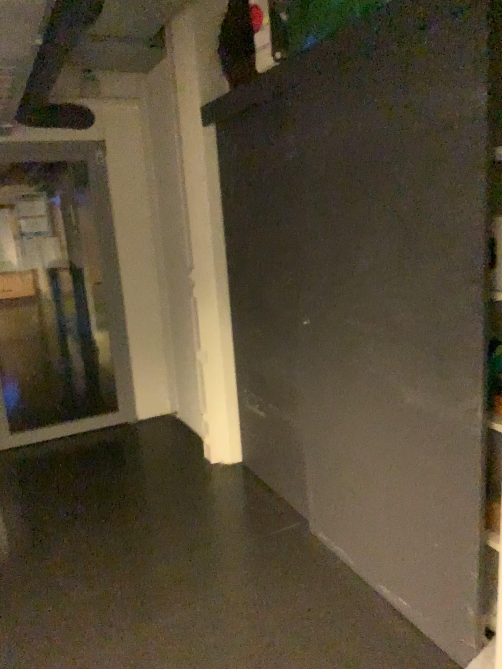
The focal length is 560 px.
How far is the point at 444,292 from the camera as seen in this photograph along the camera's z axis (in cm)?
167

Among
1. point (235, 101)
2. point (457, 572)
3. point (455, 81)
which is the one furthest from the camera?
point (235, 101)

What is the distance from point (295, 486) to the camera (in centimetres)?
287

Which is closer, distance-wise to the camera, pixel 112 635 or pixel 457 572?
pixel 457 572

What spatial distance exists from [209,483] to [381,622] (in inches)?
54.6

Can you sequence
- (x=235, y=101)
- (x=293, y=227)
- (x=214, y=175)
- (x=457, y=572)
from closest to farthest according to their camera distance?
(x=457, y=572)
(x=293, y=227)
(x=235, y=101)
(x=214, y=175)

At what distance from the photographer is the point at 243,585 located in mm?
2338

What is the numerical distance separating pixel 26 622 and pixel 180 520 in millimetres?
862

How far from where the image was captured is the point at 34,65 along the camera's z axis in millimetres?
2238

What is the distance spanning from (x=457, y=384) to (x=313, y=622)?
3.62ft

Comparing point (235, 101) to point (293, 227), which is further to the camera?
point (235, 101)

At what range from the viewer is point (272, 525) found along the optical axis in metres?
2.77

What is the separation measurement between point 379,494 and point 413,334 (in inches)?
27.2

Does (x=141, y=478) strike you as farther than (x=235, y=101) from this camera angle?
Yes

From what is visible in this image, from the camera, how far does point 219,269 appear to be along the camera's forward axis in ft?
10.6

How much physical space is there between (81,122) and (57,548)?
2655mm

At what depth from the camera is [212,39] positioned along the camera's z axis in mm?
2984

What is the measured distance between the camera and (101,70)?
3617 mm

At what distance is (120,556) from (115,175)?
262 cm

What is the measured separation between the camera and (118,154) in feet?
13.2

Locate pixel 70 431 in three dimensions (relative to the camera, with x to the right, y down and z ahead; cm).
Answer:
(-134, 78, 418)

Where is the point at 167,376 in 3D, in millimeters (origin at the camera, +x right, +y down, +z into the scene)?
(-643, 383, 4367)

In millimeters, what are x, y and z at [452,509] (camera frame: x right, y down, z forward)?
(641, 578, 1776)
